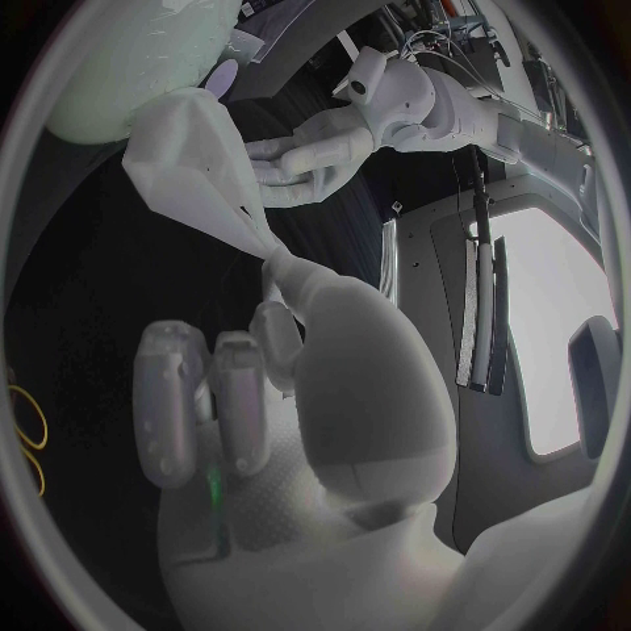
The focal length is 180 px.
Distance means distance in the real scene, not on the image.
Estimate the distance that separates the spot at pixel <429, 210> and the spot at pixel <438, 346>.
1.86 m
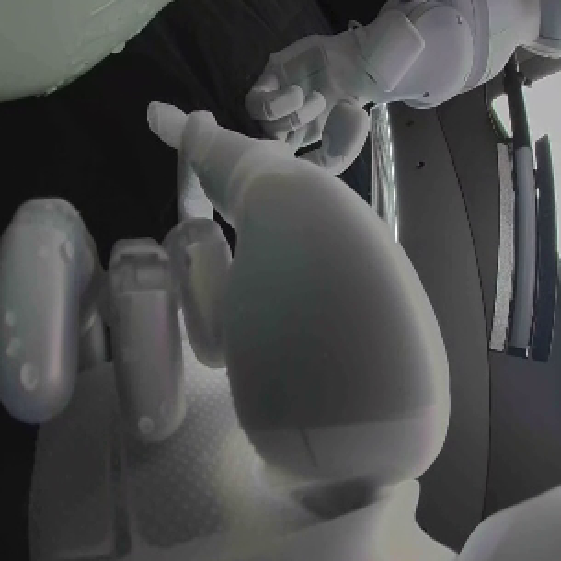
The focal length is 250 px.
Estimate the distance that separates the spot at pixel <455, 315> and the spot at pixel <243, 41>.
1.61 m
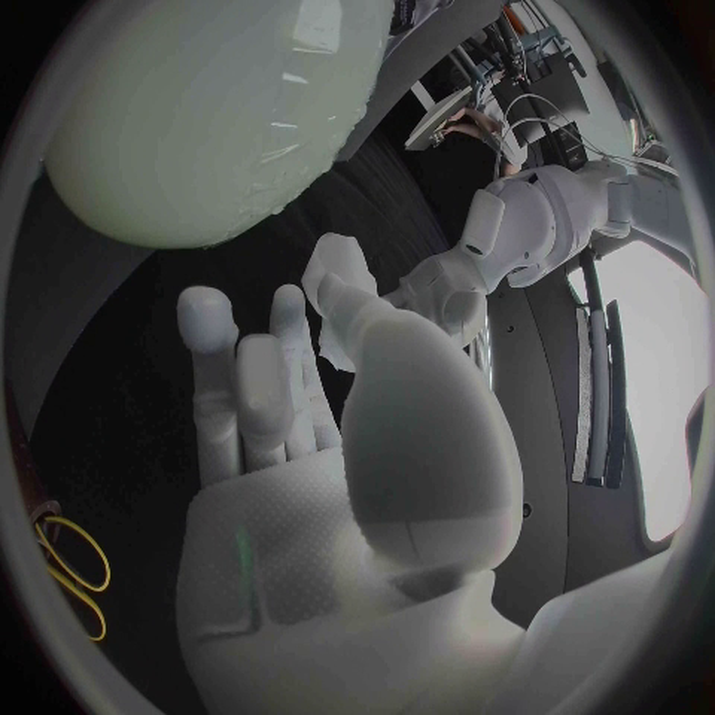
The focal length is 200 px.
Estimate the distance that separates the spot at pixel <519, 383> and the spot at pixel <429, 218>.
1.74 m
